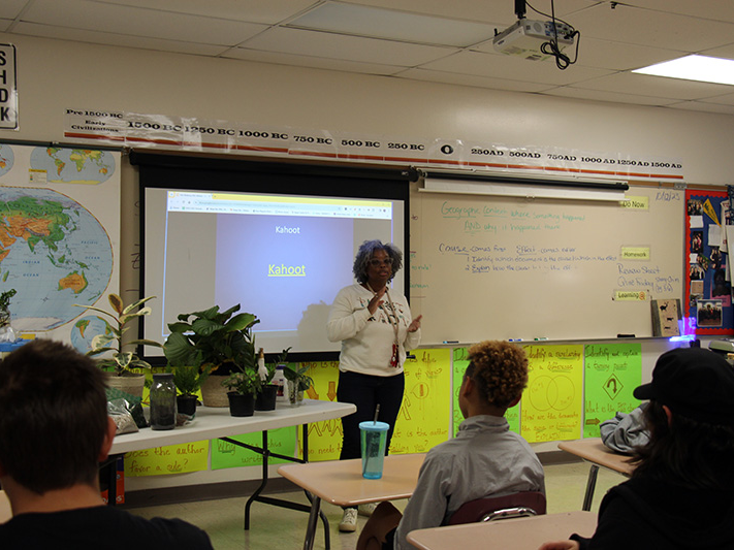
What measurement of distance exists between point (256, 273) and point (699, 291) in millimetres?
3774

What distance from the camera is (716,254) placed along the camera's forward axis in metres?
6.13

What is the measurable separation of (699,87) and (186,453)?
4.42 metres

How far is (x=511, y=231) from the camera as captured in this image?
547cm

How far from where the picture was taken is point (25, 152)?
4.15m

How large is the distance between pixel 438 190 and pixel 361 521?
2328 millimetres

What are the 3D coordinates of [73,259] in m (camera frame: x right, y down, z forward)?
(-1.73, -0.09, 4.25)

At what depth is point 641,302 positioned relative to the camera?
5890 millimetres

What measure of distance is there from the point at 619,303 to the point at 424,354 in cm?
178

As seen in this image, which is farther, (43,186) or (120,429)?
(43,186)

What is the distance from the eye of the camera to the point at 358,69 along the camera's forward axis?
4.91 metres

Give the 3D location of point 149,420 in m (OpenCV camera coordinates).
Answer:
(-0.93, 0.62, 3.08)

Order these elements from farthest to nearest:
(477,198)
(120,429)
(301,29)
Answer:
(477,198) → (301,29) → (120,429)

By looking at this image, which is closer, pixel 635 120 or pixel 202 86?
pixel 202 86

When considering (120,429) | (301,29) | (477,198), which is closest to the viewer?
(120,429)

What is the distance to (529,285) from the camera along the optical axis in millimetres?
5529

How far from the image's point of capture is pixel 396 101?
511cm

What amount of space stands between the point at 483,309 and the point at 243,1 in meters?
2.82

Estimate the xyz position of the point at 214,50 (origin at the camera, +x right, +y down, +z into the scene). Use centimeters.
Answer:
(-94, -139, 444)

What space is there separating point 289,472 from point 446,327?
2769 mm

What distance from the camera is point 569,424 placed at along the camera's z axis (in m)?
5.67

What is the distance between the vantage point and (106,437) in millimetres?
1114

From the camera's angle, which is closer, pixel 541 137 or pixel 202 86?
pixel 202 86
